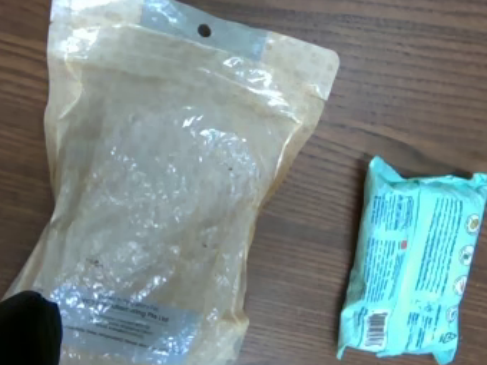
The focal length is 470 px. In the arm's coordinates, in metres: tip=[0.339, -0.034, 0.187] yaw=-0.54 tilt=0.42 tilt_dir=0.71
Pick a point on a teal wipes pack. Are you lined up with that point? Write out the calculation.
Teal wipes pack: pixel (423, 211)
Spot straight below the gripper: (229, 201)
Gap right in the image ≈ 0.115 m
Gap up in the image ≈ -0.008 m
Image right, in the arm's axes = (cos(yaw), sin(yaw)) = (cos(-0.54), sin(-0.54)) = (0.858, -0.514)
Image up, in the arm's axes = (-sin(yaw), cos(yaw)) = (0.514, 0.858)
Move = gap right × image right + gap up × image up = 0.115 × (0.858, -0.514) + (-0.008) × (0.514, 0.858) = (0.095, -0.066) m
Goal = tip + move = (0.339, -0.034) + (0.095, -0.066) = (0.434, -0.100) m
Distance to move = √(0.095² + (-0.066)²) = 0.116 m
Lined up (within 0.02 m)? 0.116 ≥ 0.02, so no
